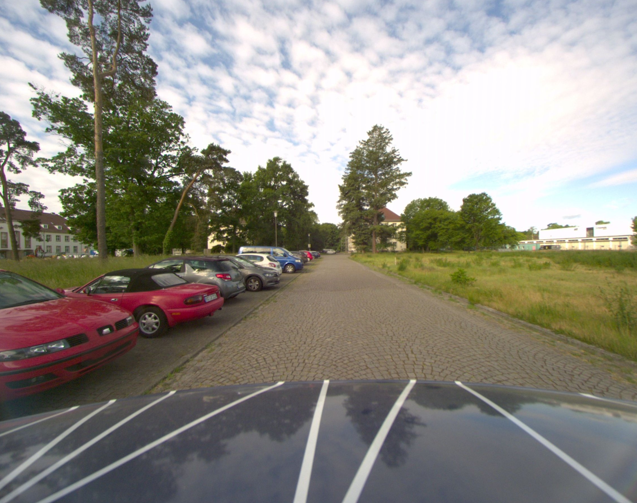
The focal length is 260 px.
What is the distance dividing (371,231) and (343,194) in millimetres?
10728

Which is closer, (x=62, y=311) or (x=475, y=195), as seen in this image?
(x=62, y=311)

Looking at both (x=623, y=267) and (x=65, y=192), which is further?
(x=65, y=192)

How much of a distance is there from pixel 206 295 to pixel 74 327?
2.29 m

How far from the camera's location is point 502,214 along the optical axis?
44.3 m

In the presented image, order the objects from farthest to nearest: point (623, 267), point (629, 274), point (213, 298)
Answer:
point (623, 267) → point (629, 274) → point (213, 298)

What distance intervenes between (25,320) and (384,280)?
41.3 feet

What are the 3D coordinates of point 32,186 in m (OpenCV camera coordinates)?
(-42.86, -9.71, 40.05)

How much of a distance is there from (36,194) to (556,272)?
62.1m

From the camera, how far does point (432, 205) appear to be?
243ft

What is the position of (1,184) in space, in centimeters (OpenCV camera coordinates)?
(-4556, -966, 3853)

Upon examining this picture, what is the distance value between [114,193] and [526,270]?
48092mm

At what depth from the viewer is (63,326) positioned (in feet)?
10.6

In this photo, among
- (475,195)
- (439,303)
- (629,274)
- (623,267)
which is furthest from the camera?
(475,195)

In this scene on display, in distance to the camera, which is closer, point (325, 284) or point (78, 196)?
point (325, 284)

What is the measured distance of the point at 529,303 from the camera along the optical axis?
23.3 ft

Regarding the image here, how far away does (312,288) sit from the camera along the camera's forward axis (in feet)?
37.5

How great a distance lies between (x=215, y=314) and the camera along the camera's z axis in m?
5.52

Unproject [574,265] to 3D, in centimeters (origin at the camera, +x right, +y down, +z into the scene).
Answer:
(1788, 98, 1724)

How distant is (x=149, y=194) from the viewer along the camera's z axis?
4135cm

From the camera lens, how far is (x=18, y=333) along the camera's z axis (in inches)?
115

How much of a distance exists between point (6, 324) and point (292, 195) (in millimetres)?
76269

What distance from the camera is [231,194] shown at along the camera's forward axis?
179 ft
